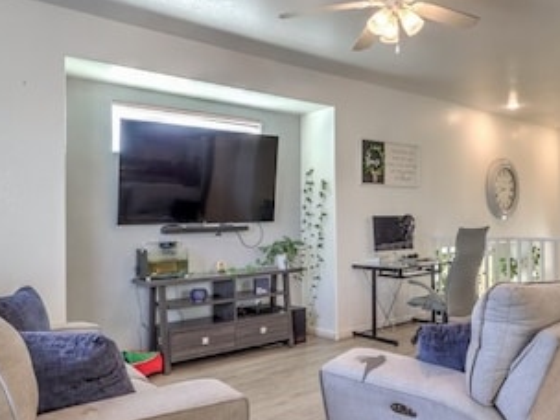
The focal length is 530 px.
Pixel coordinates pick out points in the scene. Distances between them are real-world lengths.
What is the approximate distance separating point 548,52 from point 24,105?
12.7ft

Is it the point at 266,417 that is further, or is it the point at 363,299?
the point at 363,299

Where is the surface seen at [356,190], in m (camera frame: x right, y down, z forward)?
(0.77, -0.18, 5.23)

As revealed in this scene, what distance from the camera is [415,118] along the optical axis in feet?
19.1

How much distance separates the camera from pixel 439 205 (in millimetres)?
6122

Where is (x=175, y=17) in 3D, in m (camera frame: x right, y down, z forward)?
(-0.68, -1.26, 3.60)

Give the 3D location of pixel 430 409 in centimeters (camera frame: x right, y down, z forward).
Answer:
(54, 72, 184)

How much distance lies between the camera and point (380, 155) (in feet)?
17.9

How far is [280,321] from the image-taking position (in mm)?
4667

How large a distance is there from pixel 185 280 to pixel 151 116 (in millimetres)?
1339

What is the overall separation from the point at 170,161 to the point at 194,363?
5.36 ft

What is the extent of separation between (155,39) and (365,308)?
314 centimetres

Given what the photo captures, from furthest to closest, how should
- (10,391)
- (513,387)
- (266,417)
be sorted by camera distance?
1. (266,417)
2. (513,387)
3. (10,391)

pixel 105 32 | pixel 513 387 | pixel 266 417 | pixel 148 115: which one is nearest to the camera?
pixel 513 387

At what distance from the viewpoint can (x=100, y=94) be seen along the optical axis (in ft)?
13.6

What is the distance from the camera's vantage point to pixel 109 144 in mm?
4198

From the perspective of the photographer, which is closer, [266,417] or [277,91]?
[266,417]

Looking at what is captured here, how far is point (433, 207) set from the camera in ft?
19.9

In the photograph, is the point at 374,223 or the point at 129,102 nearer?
the point at 129,102

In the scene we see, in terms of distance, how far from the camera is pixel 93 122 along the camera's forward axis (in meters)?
4.13

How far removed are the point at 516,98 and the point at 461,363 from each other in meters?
4.78

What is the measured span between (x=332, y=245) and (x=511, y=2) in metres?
2.57

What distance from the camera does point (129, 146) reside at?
13.4ft
